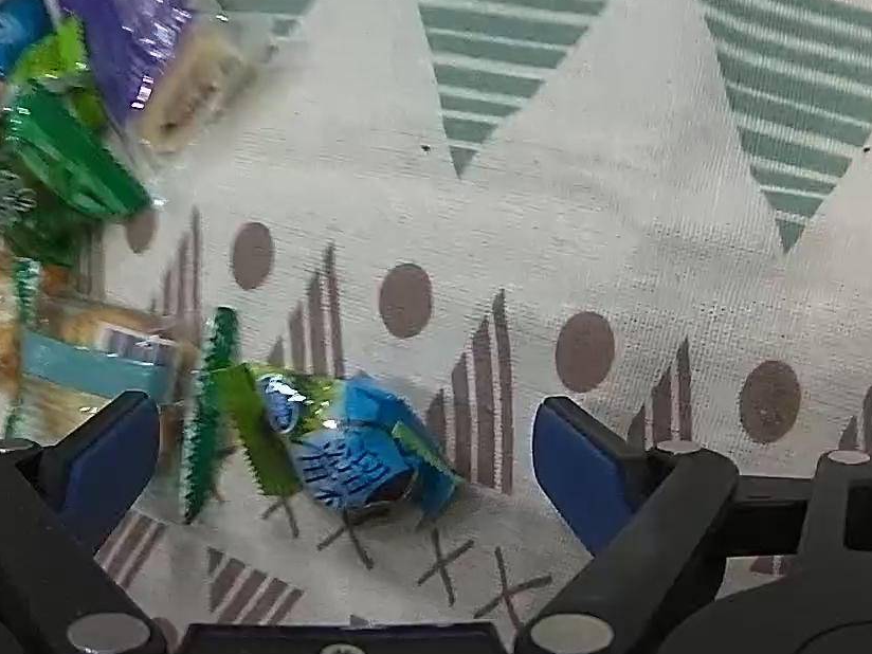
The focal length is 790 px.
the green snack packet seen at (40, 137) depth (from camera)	21.3 cm
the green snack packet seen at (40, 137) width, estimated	2.0 cm
